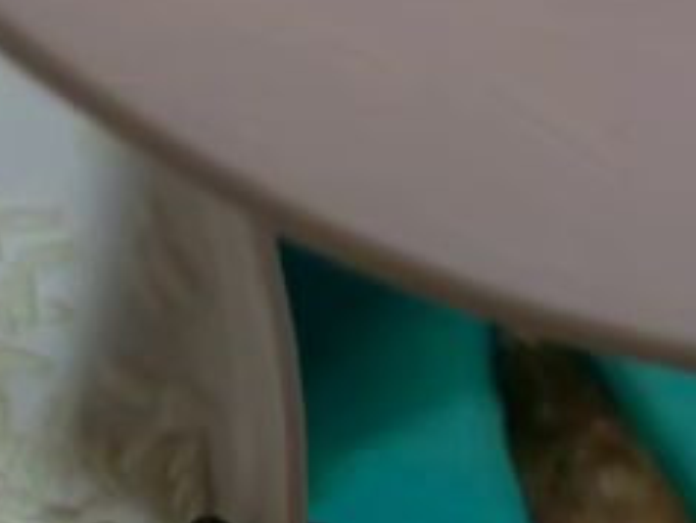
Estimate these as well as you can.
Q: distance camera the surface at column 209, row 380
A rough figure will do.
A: Around 9 centimeters.
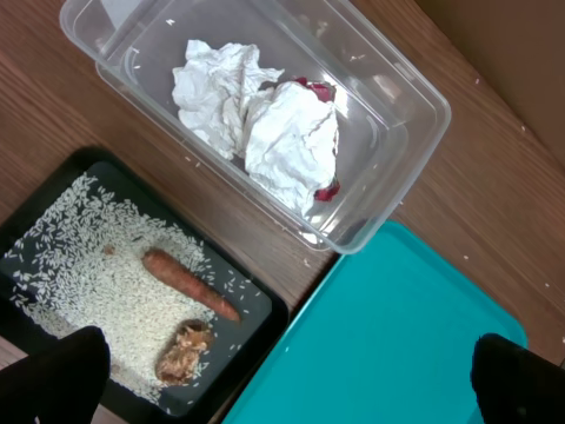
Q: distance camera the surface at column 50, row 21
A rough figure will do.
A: Around 38 centimeters.
